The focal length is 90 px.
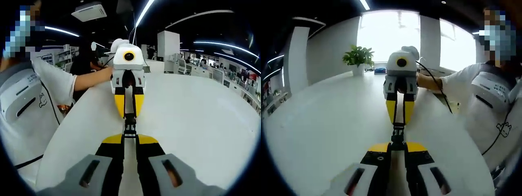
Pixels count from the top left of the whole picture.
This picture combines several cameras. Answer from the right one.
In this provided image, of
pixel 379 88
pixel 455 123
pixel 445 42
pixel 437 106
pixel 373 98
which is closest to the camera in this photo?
pixel 455 123

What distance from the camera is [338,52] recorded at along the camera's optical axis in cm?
181.3

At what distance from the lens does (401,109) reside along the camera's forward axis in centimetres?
23.6

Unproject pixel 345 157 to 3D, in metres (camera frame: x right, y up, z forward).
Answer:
(-0.077, -0.084, 0.096)

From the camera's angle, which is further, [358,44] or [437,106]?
[358,44]

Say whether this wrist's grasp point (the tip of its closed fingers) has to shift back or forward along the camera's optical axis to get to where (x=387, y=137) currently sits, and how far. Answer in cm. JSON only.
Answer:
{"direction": "forward", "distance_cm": 2.2}

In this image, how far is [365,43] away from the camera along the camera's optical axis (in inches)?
74.24

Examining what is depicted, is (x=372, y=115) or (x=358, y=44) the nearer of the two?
(x=372, y=115)

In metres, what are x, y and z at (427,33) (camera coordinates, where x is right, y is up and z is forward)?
(0.902, 1.882, 1.672)

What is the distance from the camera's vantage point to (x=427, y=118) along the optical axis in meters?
0.203

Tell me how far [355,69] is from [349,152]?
901mm

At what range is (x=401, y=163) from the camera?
99 millimetres

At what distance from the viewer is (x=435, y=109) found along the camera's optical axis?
0.241 m

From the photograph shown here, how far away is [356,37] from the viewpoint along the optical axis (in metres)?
1.717

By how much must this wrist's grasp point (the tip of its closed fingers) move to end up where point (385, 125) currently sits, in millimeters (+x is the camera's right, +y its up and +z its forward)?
(-18, 2, 51)

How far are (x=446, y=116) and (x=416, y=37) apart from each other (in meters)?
2.439

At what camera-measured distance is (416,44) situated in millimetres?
1894

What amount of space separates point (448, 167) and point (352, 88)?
1.565 feet

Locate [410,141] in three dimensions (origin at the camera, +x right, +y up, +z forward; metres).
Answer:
(0.027, -0.068, 0.138)

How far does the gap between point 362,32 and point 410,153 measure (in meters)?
2.785

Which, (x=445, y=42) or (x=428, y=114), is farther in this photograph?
(x=445, y=42)

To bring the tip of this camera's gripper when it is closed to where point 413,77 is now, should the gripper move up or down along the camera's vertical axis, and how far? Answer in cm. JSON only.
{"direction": "up", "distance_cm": 11.4}

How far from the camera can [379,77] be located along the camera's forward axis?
0.694 meters

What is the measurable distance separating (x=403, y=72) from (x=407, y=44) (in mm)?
2291

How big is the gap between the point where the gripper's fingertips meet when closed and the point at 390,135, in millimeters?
28

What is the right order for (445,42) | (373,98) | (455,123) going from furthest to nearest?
(445,42), (373,98), (455,123)

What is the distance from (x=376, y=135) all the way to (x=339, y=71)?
2.706m
